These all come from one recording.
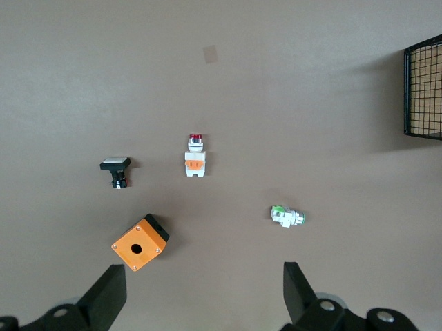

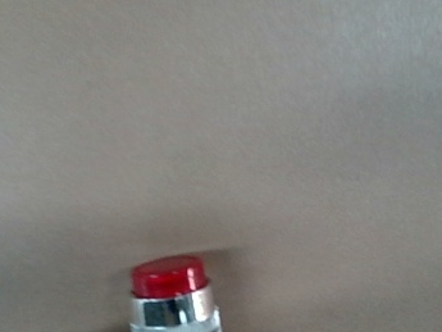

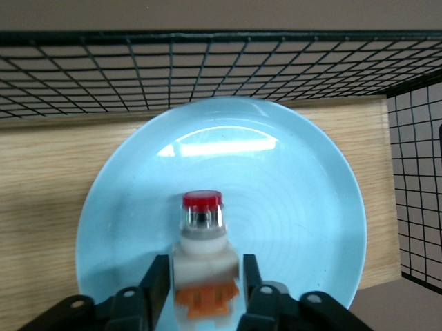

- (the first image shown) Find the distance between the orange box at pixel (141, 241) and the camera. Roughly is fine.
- Around 52 centimetres.
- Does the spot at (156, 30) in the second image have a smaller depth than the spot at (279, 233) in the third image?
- Yep.
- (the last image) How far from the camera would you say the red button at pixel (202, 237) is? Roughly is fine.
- Around 16 centimetres.
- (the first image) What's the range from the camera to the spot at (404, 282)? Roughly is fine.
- Around 58 centimetres.
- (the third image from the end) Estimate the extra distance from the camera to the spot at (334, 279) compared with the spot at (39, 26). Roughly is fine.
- Around 9 centimetres.
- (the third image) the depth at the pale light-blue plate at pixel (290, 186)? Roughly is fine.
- Around 22 centimetres.
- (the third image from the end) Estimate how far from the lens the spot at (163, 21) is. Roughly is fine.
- Around 49 centimetres.
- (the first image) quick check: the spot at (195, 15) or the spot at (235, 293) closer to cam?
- The spot at (195, 15).
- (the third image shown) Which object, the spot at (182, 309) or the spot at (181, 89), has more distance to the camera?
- The spot at (181, 89).
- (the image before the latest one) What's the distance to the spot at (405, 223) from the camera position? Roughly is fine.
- Around 17 centimetres.
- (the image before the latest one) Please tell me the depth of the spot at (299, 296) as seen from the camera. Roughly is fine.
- Around 17 centimetres.
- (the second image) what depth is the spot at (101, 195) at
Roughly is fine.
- Around 17 centimetres.
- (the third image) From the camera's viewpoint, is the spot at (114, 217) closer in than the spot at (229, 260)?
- Nope.
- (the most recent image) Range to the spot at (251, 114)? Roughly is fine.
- Around 20 centimetres.
